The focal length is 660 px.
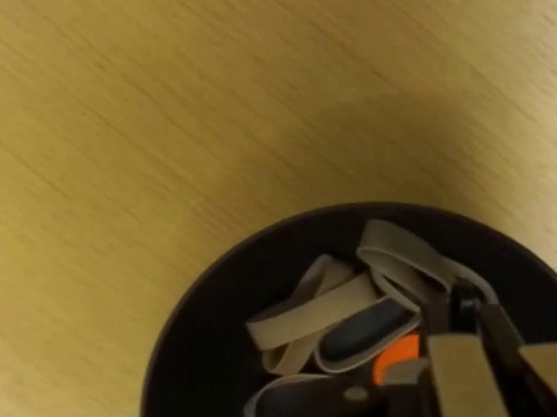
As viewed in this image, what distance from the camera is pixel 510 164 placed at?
275 millimetres

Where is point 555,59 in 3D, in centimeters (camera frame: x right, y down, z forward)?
(11.4, -6.2, 26.9)

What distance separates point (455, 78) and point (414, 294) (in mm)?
110

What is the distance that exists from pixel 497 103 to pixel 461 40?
0.030 meters

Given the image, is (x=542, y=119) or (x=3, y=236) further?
(x=3, y=236)

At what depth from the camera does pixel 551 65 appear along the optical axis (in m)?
0.269

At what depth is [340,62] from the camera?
282mm

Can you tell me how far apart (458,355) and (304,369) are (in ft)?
0.420

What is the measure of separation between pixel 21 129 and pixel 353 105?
0.145m

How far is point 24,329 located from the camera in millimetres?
313

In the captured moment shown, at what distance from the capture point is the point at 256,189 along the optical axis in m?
0.292

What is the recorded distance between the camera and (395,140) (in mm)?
281

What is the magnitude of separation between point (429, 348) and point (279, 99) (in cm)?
17.9

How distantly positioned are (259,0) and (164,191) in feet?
0.297

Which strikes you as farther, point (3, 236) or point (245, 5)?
point (3, 236)

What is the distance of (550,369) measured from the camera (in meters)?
0.120

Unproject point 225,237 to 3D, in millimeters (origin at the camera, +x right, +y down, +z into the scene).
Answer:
(-23, 13, 295)

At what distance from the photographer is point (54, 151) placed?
304mm

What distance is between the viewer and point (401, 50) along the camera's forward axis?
0.278 m

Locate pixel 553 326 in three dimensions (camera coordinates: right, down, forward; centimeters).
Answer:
(9.1, 3.9, 21.0)
